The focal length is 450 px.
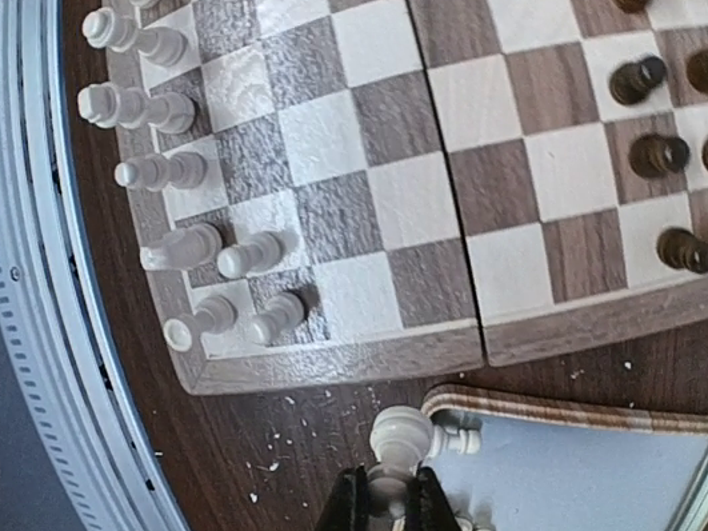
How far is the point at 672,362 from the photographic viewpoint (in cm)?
16.8

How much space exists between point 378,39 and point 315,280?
94 millimetres

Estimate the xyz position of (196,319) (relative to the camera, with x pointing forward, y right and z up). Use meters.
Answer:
(0.170, -0.062, -0.021)

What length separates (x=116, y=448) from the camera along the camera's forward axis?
26.8cm

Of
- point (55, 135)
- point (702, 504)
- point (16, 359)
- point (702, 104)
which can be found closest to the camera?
point (702, 104)

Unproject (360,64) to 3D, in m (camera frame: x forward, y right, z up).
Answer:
(0.153, 0.002, 0.073)

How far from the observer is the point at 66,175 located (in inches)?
9.12

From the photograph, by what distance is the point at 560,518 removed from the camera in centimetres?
19.8

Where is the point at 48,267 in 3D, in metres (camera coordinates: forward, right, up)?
(0.252, -0.201, -0.004)

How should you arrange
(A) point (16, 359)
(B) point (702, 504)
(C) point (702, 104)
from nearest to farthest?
(C) point (702, 104)
(B) point (702, 504)
(A) point (16, 359)

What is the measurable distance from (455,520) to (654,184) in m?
0.133

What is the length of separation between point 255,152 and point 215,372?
0.329 ft

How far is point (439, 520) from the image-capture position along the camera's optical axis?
2.75 inches

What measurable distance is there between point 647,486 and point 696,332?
0.286ft

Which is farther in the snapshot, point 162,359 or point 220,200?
point 162,359

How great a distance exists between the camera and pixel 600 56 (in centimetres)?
13.1

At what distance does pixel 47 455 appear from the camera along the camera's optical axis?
29.5cm

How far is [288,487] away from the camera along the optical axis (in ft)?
0.770

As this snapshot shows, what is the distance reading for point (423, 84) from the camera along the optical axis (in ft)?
0.489

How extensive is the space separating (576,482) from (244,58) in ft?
0.814

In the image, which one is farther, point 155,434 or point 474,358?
point 155,434

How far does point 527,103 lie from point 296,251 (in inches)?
4.00

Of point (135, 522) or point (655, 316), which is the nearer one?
point (655, 316)
